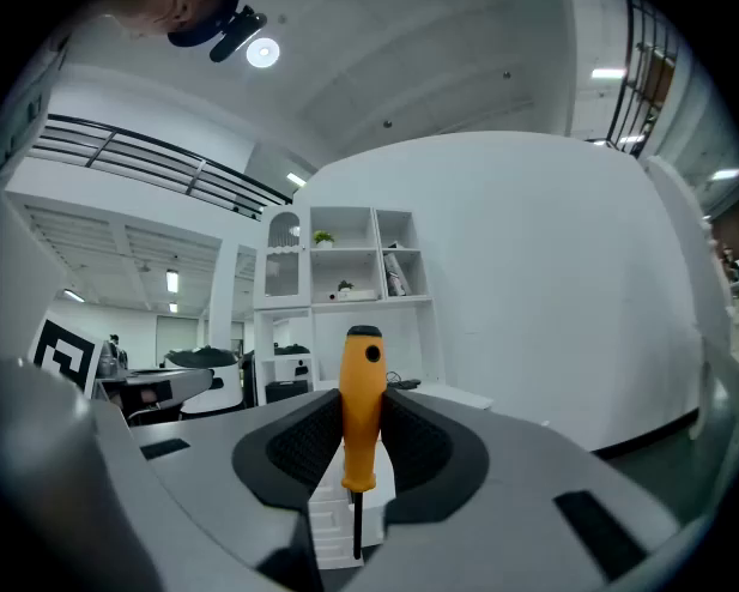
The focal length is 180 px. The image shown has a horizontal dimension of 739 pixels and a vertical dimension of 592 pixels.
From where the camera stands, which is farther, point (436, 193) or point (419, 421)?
point (436, 193)

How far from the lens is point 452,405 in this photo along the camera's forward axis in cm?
7.6

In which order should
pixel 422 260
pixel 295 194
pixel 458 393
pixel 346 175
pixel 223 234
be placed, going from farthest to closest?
pixel 295 194 > pixel 346 175 > pixel 223 234 > pixel 422 260 > pixel 458 393

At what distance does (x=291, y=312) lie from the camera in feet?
2.81

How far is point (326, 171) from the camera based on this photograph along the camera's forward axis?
7.115 feet

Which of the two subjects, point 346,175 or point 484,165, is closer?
point 484,165

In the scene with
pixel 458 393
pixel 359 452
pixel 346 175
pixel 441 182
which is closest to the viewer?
pixel 359 452

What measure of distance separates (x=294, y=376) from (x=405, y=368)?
916 millimetres

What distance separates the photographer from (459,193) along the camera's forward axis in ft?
3.90

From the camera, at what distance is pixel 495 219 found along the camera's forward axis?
1029mm

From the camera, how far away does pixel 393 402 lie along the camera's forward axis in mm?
89

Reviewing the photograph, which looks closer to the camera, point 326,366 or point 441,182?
point 441,182

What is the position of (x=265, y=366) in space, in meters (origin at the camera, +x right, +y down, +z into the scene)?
(-0.522, 0.349, 0.794)

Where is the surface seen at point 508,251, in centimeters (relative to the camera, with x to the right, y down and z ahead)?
(87.8, -28.9, 96.7)

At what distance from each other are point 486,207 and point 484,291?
0.60 metres

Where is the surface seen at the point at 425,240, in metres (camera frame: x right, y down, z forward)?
(0.425, -0.422, 1.305)

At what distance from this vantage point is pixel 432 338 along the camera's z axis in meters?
1.00

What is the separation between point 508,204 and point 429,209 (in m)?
0.58

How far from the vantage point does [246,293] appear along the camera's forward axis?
112.28 inches

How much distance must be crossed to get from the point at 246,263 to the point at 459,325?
2.51 meters

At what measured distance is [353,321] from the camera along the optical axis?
1.57 meters

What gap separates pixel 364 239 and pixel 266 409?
1276 millimetres

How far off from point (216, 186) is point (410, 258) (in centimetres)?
243.6
